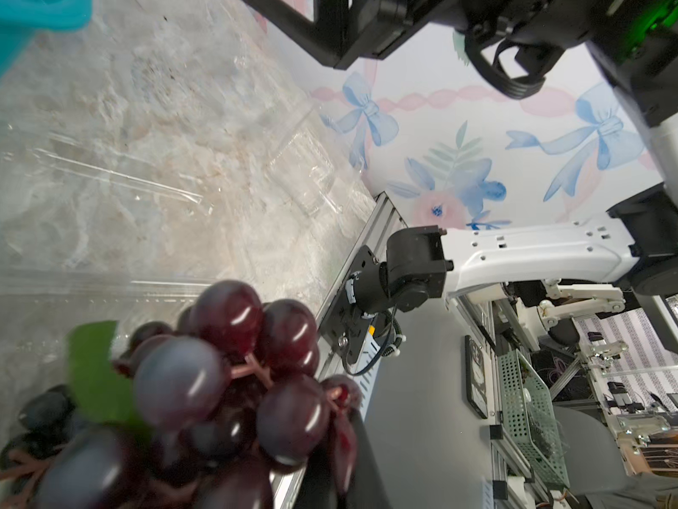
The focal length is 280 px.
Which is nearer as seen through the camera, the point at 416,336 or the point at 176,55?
the point at 176,55

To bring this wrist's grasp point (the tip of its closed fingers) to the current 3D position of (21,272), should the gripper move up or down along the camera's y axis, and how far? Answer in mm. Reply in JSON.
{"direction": "up", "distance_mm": 41}

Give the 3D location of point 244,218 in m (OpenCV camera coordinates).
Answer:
(-0.112, -0.039, 0.341)

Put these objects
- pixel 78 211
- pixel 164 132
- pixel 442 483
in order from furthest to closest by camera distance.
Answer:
pixel 442 483 → pixel 164 132 → pixel 78 211

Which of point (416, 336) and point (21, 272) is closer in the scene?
point (21, 272)

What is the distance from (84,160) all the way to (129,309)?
0.408ft

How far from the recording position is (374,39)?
159mm

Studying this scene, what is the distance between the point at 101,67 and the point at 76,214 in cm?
15.3

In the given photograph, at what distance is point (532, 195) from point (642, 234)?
306 mm

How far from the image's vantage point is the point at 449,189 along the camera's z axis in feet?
2.026

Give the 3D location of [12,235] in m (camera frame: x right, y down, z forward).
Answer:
(-0.219, -0.012, 0.192)

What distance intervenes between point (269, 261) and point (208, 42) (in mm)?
309

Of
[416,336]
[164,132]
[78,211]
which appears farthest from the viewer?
[416,336]

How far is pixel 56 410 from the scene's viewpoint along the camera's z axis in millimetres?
158

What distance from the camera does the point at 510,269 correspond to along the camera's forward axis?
0.331 metres

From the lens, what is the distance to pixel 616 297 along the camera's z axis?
3.284 feet

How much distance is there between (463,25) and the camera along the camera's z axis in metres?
0.172

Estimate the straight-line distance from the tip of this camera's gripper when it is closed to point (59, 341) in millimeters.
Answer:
210

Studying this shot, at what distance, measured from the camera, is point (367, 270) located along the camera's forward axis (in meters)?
0.415

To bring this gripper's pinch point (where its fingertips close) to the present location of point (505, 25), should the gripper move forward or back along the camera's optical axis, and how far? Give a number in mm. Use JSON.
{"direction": "forward", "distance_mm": 72}

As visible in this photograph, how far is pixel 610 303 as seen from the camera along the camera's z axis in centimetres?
102.9

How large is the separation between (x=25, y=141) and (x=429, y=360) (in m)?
0.589

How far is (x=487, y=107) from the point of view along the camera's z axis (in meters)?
0.518

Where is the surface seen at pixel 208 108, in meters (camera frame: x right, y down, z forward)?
(-0.164, -0.171, 0.362)

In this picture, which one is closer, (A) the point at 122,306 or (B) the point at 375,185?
(A) the point at 122,306

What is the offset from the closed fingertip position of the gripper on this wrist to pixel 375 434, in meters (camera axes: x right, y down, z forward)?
(0.047, 0.168, 0.273)

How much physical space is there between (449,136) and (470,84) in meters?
0.087
